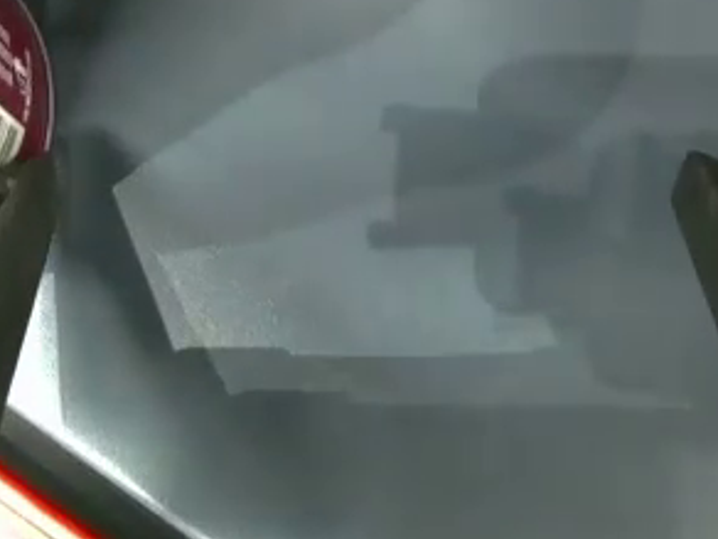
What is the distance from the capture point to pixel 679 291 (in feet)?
0.467

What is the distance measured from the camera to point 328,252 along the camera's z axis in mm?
135

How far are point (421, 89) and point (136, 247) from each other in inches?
2.19

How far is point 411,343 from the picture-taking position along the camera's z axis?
135mm

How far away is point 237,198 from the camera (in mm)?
134

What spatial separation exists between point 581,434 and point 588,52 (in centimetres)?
6.6

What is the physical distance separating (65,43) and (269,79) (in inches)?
1.39

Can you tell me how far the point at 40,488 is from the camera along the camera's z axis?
0.125m

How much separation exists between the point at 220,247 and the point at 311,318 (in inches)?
0.74

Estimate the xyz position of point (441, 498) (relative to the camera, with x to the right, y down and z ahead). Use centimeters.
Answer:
(1.3, 3.6, 13.2)

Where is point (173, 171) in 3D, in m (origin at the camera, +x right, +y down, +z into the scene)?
(-0.031, -0.016, 0.133)

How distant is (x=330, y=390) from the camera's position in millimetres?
132

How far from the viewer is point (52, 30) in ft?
0.437

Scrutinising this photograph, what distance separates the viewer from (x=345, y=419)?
13.1cm

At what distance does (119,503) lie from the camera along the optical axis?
12.6 centimetres

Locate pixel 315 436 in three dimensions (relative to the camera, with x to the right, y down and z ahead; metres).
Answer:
(-0.007, 0.026, 0.130)

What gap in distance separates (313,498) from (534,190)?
63 mm

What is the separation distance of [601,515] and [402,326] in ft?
0.141
